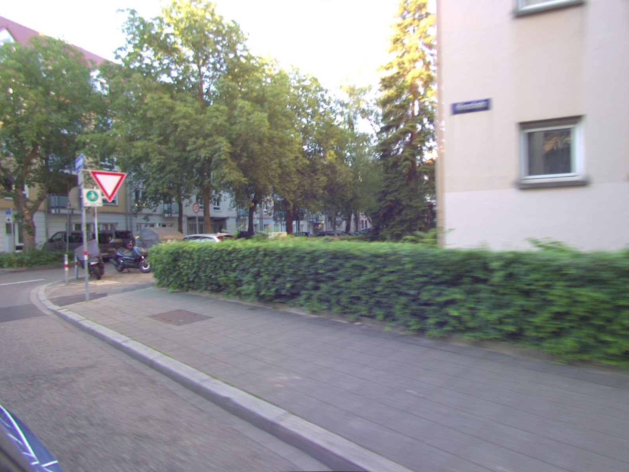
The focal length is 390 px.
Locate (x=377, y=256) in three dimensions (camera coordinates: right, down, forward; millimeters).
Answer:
(893, 278, 5502)

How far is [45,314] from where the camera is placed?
846cm

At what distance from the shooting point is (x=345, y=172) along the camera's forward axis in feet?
87.1

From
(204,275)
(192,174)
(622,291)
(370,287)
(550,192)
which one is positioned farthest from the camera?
(192,174)

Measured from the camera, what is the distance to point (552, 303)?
4.02m

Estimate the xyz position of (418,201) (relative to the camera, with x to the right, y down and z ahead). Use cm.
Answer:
(652, -210, 2417)

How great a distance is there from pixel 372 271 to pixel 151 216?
3545cm

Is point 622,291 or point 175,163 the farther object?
point 175,163

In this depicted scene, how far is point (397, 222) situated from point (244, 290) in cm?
1820

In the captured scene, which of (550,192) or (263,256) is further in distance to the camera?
(263,256)

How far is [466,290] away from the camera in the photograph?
15.6 ft

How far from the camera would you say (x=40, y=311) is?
9.00 m

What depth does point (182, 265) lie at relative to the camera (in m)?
9.60

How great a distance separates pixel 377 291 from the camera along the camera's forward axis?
5.47 m

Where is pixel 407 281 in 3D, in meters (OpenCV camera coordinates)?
(1.25, 0.59, 5.19)

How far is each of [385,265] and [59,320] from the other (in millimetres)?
6684

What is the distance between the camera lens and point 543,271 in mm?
4004

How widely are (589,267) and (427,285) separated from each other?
1792 mm

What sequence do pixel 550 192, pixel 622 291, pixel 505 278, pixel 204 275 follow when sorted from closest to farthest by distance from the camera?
1. pixel 622 291
2. pixel 505 278
3. pixel 550 192
4. pixel 204 275

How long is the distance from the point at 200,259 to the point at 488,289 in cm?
632

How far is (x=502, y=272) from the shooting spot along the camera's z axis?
4.29 meters

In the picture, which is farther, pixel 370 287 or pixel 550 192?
pixel 550 192

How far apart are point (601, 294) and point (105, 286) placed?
12.3m
